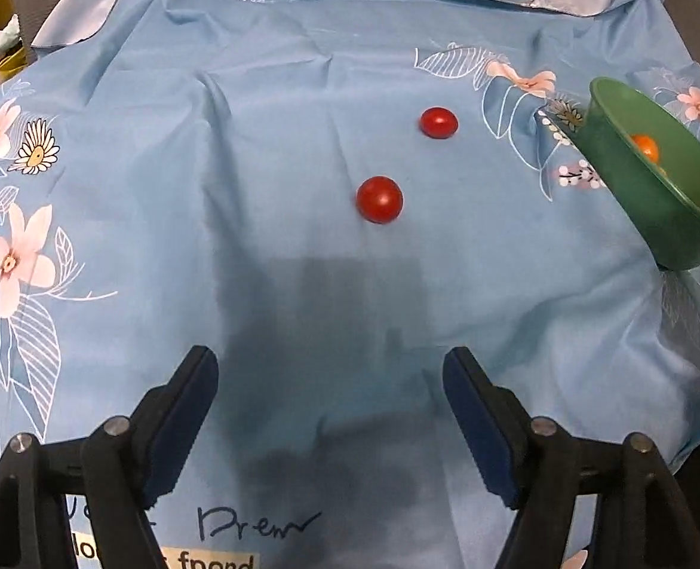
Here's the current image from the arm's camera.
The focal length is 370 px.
Operator: From where the camera sits, does pixel (440, 339) lie nearer than pixel (452, 248)?
[a] Yes
[b] No
Robot: a
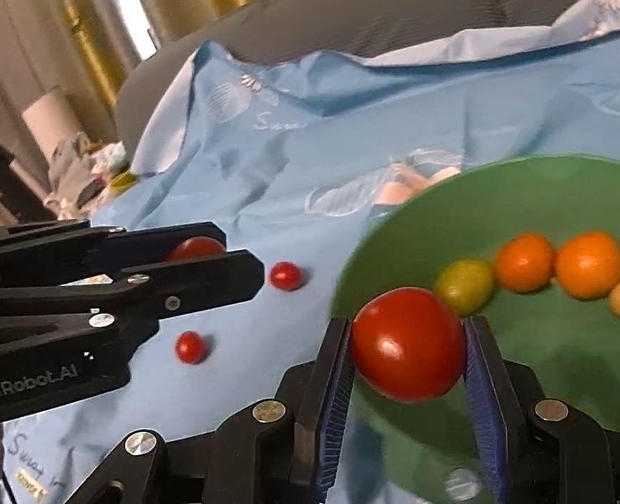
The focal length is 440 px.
Operator: From where the camera sits, does pixel (238, 134) lie nearer than pixel (114, 442)?
[a] No
[b] Yes
Robot: a
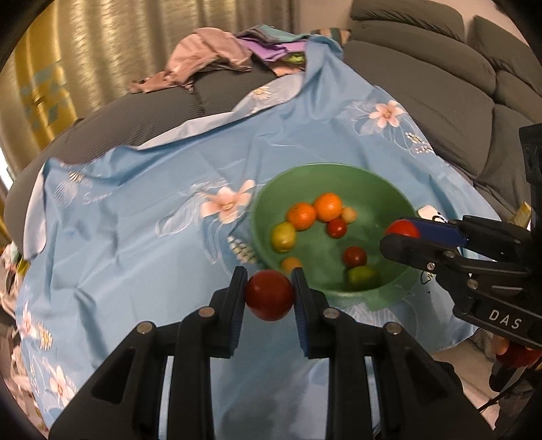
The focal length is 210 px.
Operator: From where the camera sits, does pixel (376, 284) lie nearer than pixel (222, 114)?
[a] No
[b] Yes
Robot: b
